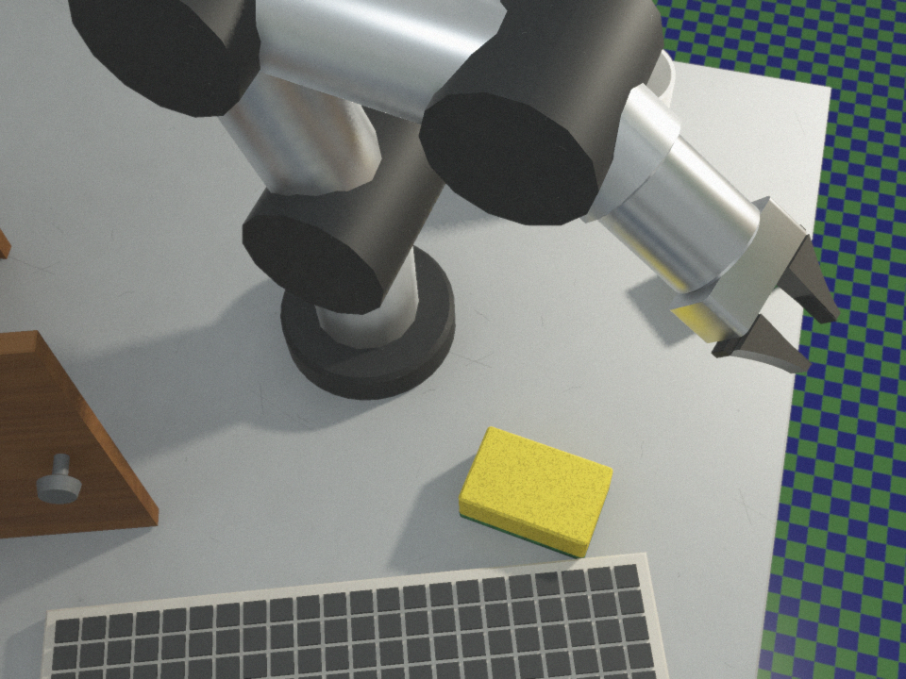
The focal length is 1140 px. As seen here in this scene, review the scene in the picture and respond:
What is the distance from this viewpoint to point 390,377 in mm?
880

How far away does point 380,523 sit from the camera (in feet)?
2.806

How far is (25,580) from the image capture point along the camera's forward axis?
33.12 inches

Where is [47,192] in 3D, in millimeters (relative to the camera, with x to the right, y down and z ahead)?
(-364, -132, 1022)

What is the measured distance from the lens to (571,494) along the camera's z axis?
0.825m

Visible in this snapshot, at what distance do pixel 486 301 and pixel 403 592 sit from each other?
26.2 centimetres

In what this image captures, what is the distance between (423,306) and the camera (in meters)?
0.909

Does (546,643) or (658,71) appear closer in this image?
(546,643)

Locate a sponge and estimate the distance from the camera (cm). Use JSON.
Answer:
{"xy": [535, 492], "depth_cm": 82.6}

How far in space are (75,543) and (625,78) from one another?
0.533m

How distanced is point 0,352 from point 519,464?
1.232 feet

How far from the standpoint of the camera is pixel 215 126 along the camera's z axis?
1.055 metres

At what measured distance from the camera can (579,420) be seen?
89.4cm

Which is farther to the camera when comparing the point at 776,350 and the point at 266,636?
the point at 266,636

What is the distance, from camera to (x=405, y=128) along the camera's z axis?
76.9cm

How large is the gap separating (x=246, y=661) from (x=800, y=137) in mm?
657

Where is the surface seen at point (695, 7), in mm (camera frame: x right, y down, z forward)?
(513, -705, 2415)

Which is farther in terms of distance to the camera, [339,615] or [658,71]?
[658,71]
